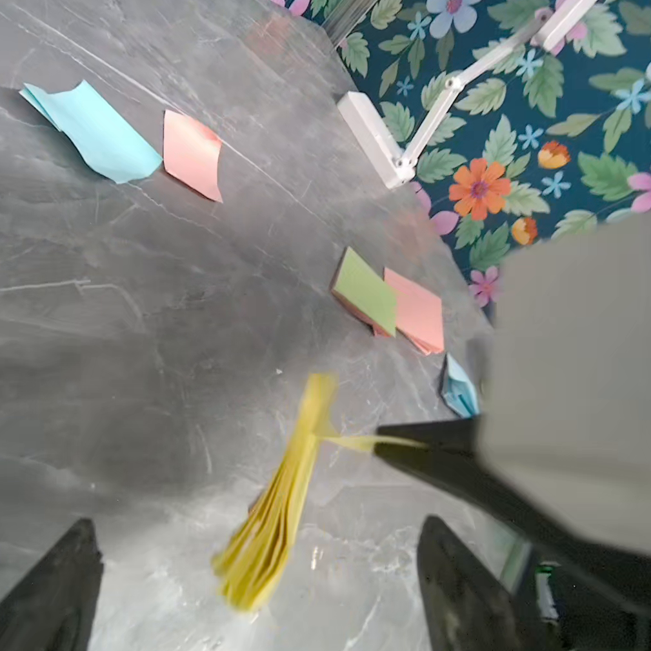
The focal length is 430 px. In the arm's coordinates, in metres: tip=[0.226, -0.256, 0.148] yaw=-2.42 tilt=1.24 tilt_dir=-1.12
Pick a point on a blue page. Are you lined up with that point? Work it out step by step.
Blue page: at (117, 152)
Going straight down, the gripper lands at: (63, 599)
Offset right in the image ≈ -0.038 m, after correcting for the viewing angle (in raw pixels, the point is right of the landing spot)
Offset up in the image ≈ 0.243 m
Image right, in the arm's axes = (cos(yaw), sin(yaw)) = (cos(-2.42), sin(-2.42)) = (-0.751, -0.661)
Image up, in the arm's axes = (-sin(yaw), cos(yaw)) = (0.661, -0.751)
Move = offset right × image right + offset up × image up = -0.038 × (-0.751, -0.661) + 0.243 × (0.661, -0.751) = (0.189, -0.157) m
Goal = tip + move = (0.226, -0.256) + (0.189, -0.157) = (0.415, -0.413) m
Length of the move = √(0.189² + (-0.157)²) = 0.246 m
Lined up (within 0.02 m)? 0.246 ≥ 0.02, so no
